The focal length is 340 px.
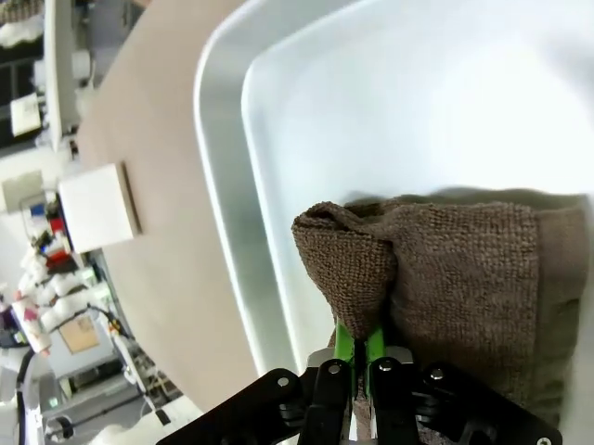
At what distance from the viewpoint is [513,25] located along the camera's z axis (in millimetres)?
79

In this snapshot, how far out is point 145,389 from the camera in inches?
77.84

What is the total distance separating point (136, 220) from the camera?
433 millimetres

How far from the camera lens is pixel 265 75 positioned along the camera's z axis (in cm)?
17.0

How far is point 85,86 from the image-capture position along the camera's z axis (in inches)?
132.92

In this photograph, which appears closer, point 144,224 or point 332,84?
point 332,84

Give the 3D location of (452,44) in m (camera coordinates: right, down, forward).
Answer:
(0.057, -0.067, 0.098)

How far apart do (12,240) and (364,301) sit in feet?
19.595

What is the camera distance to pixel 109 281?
184.6 cm

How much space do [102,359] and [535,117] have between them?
19.813 feet

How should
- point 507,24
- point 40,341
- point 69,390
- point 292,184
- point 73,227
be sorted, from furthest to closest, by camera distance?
point 69,390 → point 40,341 → point 73,227 → point 292,184 → point 507,24

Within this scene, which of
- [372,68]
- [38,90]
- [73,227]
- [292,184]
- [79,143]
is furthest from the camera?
[38,90]

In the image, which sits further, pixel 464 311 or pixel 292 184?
pixel 292 184

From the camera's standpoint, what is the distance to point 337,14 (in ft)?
0.412

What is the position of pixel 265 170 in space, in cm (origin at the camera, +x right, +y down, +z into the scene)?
(-1.5, -3.6, 19.5)

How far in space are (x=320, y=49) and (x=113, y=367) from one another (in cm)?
579.9

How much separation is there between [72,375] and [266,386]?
20.212 ft

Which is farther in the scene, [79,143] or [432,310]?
[79,143]

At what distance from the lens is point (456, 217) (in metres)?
0.101

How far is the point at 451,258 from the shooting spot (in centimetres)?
10.4

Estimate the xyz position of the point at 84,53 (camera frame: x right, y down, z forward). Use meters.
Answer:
(-2.547, -2.207, 3.195)

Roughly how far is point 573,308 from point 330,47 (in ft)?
0.465

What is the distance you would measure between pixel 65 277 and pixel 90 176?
2.269 meters
